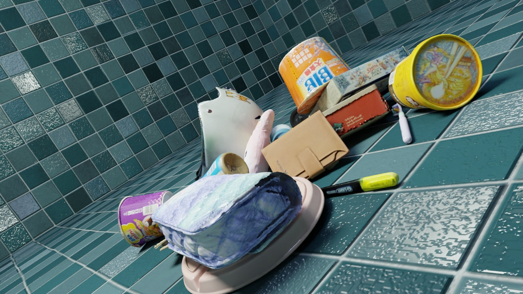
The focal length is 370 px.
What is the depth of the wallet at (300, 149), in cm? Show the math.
Edges: (272, 171), (334, 129)
True size parallel to the image plane ≈ 13.1 cm
Apparent size = √((334 - 272)² + (171 - 129)²) = 75 px
Distance from the camera = focal length × true size / apparent size = 370 × 13.1 / 75 = 64.6 cm
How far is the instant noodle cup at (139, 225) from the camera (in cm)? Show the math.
Edges: (141, 194), (141, 246)
True size parallel to the image plane ≈ 11.0 cm
Apparent size = 246 - 194 = 52 px
Distance from the camera = focal length × true size / apparent size = 370 × 11.0 / 52 = 78.3 cm
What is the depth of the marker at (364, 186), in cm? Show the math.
Edges: (323, 192), (399, 177)
True size parallel to the image plane ≈ 10.3 cm
Apparent size = √((399 - 323)² + (192 - 177)²) = 77 px
Distance from the camera = focal length × true size / apparent size = 370 × 10.3 / 77 = 49.5 cm
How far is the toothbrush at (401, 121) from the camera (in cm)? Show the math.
Edges: (395, 104), (409, 143)
True size parallel to the image plane ≈ 7.3 cm
Apparent size = √((409 - 395)² + (143 - 104)²) = 41 px
Distance from the camera = focal length × true size / apparent size = 370 × 7.3 / 41 = 65.9 cm
